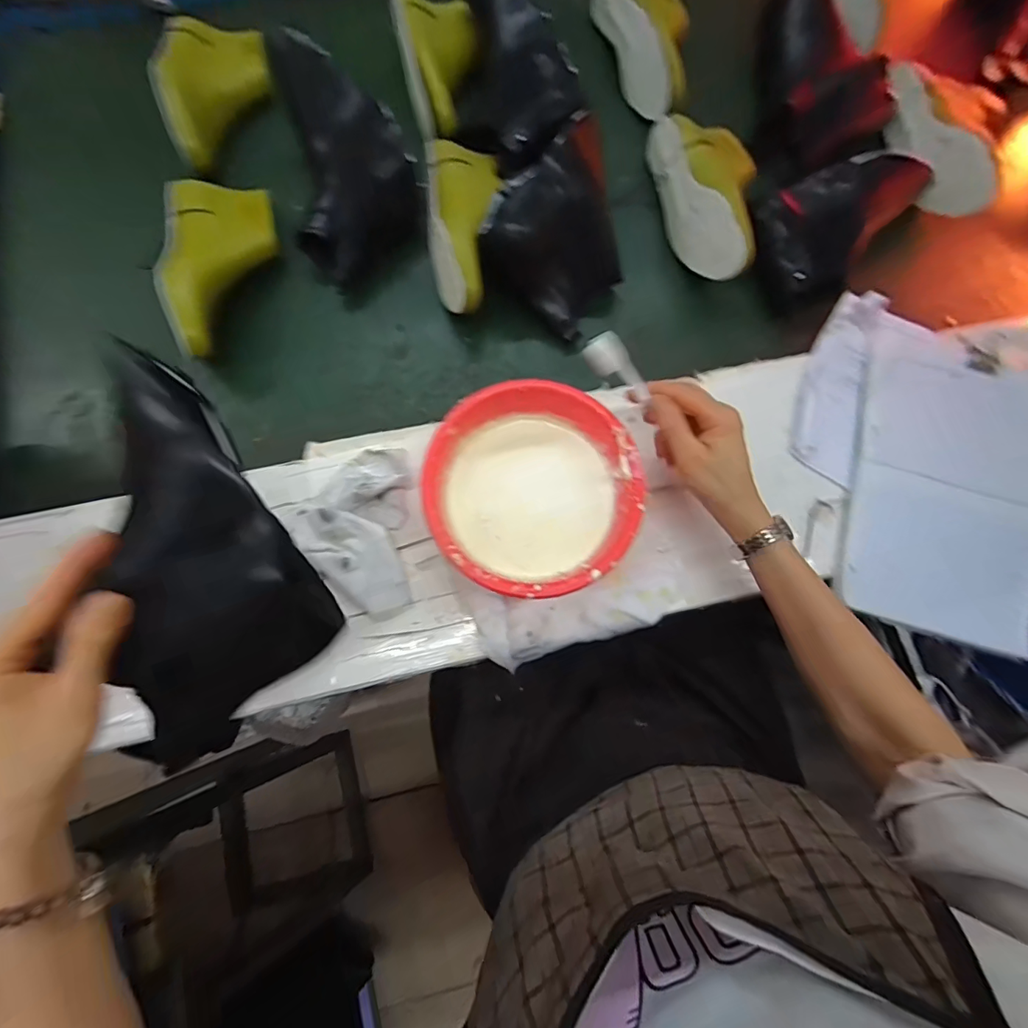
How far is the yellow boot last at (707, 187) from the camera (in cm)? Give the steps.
Opposite edges: (680, 114), (725, 281)
Real size ≈ 20.9 cm
Apparent size = √((725 - 680)² + (281 - 114)²) = 173 px
Focal length ≈ 470 px
Distance = focal length · real size / apparent size = 470 · 20.9 / 173 = 56.8 cm
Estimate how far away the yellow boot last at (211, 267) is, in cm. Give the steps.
Opposite edges: (202, 180), (202, 359)
Real size ≈ 20.1 cm
Apparent size = 359 - 180 = 179 px
Distance = focal length · real size / apparent size = 470 · 20.1 / 179 = 52.8 cm
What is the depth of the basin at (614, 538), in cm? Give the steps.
Opposite edges: (420, 491), (647, 491)
Real size ≈ 21.3 cm
Apparent size = 647 - 420 = 227 px
Distance = focal length · real size / apparent size = 470 · 21.3 / 227 = 44.1 cm
